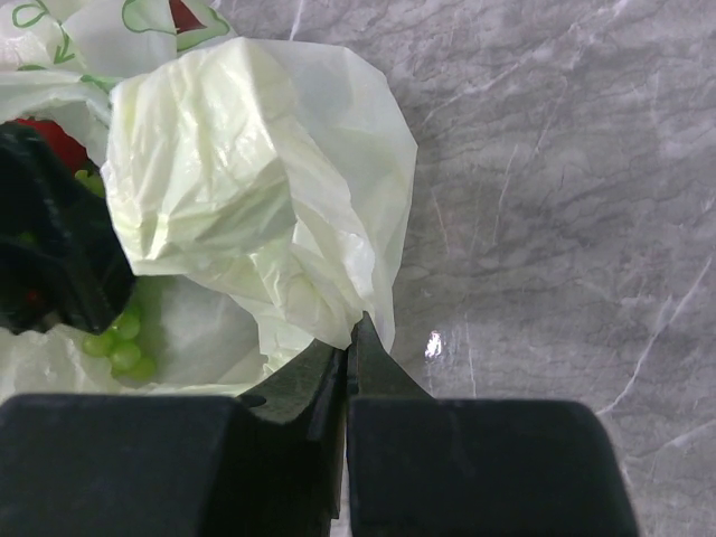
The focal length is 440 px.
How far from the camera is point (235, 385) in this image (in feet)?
0.927

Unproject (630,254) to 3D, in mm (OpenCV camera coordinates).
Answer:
(121, -5, 199)

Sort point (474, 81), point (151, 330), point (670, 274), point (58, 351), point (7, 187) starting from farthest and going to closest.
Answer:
1. point (151, 330)
2. point (58, 351)
3. point (474, 81)
4. point (670, 274)
5. point (7, 187)

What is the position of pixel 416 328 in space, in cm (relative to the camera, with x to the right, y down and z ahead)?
(2.7, 3.4, 23.9)

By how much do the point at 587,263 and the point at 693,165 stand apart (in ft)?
0.194

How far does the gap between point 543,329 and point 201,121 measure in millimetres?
179

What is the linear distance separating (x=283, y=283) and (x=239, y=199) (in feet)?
0.089

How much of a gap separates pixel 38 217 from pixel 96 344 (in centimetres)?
12.9

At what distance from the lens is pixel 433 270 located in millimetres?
233

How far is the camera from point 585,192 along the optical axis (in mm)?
204

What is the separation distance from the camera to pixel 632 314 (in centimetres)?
20.1

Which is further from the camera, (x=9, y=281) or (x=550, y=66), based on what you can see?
(x=550, y=66)

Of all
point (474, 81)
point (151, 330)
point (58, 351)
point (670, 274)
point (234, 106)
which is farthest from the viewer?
point (151, 330)

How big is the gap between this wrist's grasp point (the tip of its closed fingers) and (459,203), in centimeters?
10.5

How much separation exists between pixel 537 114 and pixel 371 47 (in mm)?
94

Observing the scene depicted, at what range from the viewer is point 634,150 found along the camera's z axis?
0.640 ft

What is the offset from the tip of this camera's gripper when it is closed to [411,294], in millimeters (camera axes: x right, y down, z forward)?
(29, -3, 89)

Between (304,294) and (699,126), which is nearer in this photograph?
(304,294)

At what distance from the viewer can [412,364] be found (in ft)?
0.793

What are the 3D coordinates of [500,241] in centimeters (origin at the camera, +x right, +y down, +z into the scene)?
(6.7, -1.3, 21.9)

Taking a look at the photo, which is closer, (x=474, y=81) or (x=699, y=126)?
(x=699, y=126)

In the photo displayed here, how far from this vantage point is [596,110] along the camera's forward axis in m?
0.199

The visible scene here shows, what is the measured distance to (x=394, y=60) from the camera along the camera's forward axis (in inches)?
9.07

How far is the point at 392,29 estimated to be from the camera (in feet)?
0.752

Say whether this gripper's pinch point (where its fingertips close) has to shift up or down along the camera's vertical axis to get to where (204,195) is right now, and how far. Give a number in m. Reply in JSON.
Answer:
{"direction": "up", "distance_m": 0.037}

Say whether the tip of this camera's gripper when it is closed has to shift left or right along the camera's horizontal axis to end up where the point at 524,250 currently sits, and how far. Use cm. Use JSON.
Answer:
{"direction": "right", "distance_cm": 8.3}

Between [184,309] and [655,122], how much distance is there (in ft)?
0.941
